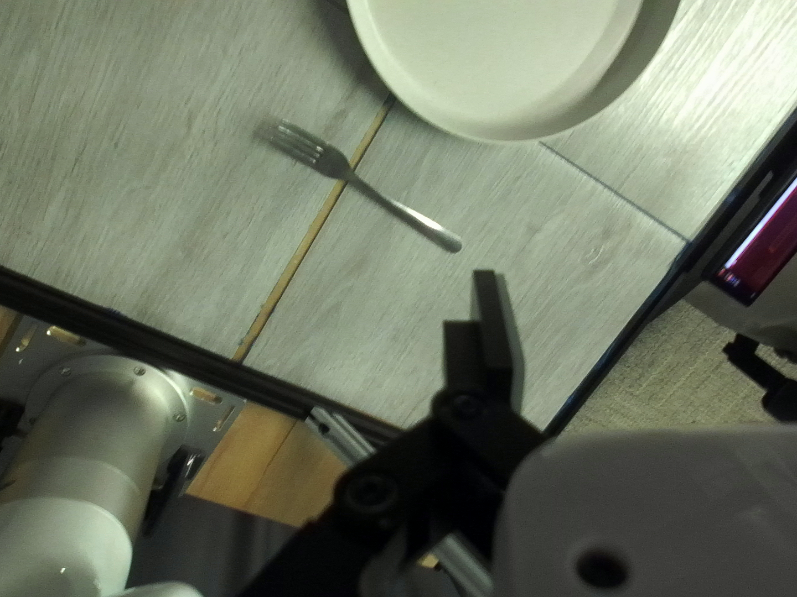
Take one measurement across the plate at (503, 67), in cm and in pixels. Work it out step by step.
Physical size ≈ 20.5 cm
Opposite edges: (377, 70), (641, 70)
Apparent size = 641 − 377 = 264 px
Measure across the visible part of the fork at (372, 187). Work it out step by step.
Physical size ≈ 17.5 cm
Opposite edges: (275, 129), (461, 241)
Apparent size = √((461 − 275)² + (241 − 129)²) = 217 px
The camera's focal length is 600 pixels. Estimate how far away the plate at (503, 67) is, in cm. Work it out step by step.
Depth = focal length × physical size / apparent size = 600 × 20.5 / 264 = 46.6 cm
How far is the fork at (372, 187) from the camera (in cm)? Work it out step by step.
Depth = focal length × physical size / apparent size = 600 × 17.5 / 217 = 48.4 cm
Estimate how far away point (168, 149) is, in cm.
44.0
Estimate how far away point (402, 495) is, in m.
0.095
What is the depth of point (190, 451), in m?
0.541
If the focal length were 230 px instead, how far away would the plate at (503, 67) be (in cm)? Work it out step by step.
Depth = focal length × physical size / apparent size = 230 × 20.5 / 264 = 17.9 cm
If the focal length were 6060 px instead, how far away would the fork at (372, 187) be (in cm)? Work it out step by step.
Depth = focal length × physical size / apparent size = 6060 × 17.5 / 217 = 488.7 cm
